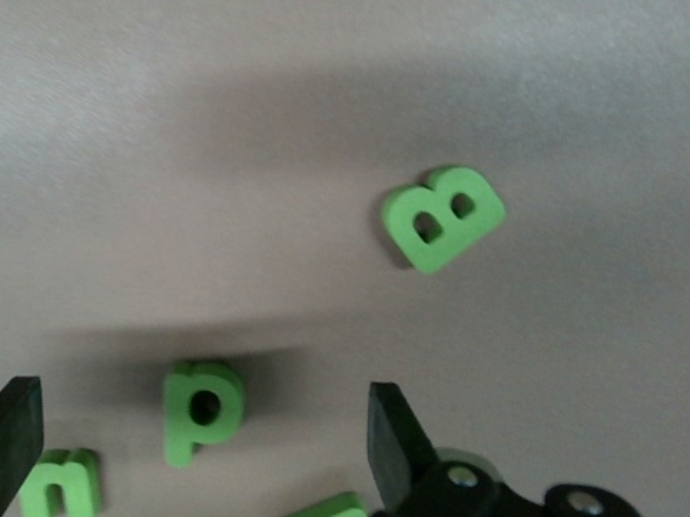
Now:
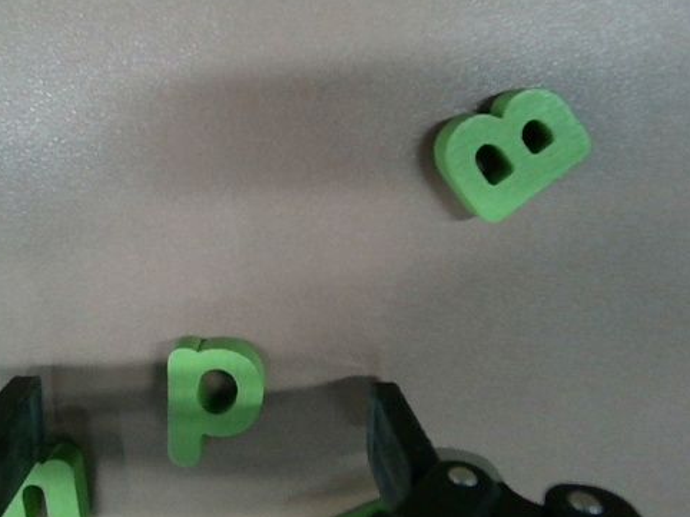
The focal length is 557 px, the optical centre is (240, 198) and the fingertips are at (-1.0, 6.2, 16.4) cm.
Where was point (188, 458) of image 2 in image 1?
[181, 461]
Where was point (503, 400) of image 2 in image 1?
[440, 414]
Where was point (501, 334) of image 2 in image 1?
[438, 361]
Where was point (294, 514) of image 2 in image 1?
[268, 507]
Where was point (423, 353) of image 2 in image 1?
[374, 375]
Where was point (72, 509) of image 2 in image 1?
[86, 503]
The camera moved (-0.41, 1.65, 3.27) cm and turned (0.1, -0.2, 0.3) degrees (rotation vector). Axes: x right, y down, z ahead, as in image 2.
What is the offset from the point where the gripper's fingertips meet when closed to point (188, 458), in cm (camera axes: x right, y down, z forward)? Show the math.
Match in image 1: (181, 461)
Lens distortion: small
Corrected for the turn = (181, 461) rotated by (-0.1, 0.2, -0.3) degrees = (184, 462)
Shift in x = 184 - 188 = -4 px, too small to triangulate
Depth: about 14.5 cm
Right of the camera = (x - centre x) * depth / focal length = (188 - 240) * 14.5 / 557 = -1.4 cm
Down from the camera = (y - centre y) * depth / focal length = (458 - 198) * 14.5 / 557 = 6.8 cm
From the fingertips = (right, down, depth) - fingertips = (-1.4, 6.8, 14.5) - (-1.0, 6.2, 16.4) = (-0.4, 0.6, -1.9) cm
Between the fingers? yes
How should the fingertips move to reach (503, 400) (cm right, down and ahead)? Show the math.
Match in image 1: (440, 414)
Lens distortion: small
Corrected for the turn = (440, 414) rotated by (-0.1, 0.2, -0.3) degrees = (443, 414)
Shift in x = 443 - 503 = -60 px
Pixels from centre = 443 - 240 = 203 px
Depth = (focal length * move right - pixels from centre * move ahead) / shift = (557 * (-0.41) - 203 * 3.27) / (-60) = (-228.37 - 663.81) / (-60) = -892.18 / (-60) = 14.9 cm
Right of the camera = (x - centre x) * depth / focal length = (503 - 240) * 14.9 / 557 = 7.0 cm
Down from the camera = (y - centre y) * depth / focal length = (400 - 198) * 14.9 / 557 = 5.4 cm
From the fingertips = (right, down, depth) - fingertips = (7.0, 5.4, 14.9) - (-1.0, 6.2, 16.4) = (8.0, -0.8, -1.5) cm
Between the fingers? no
